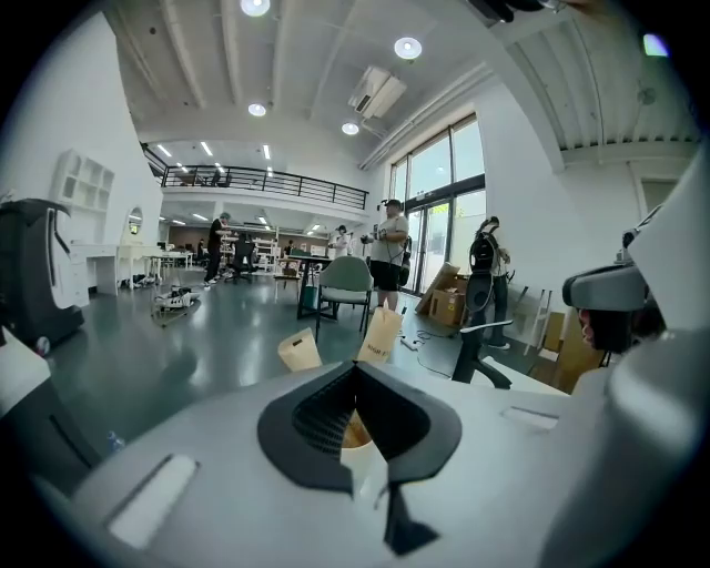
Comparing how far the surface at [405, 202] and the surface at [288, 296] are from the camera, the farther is the surface at [405, 202].
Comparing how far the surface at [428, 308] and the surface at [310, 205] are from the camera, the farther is the surface at [310, 205].
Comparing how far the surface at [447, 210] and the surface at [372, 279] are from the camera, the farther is the surface at [447, 210].
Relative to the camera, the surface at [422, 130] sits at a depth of 342 cm.
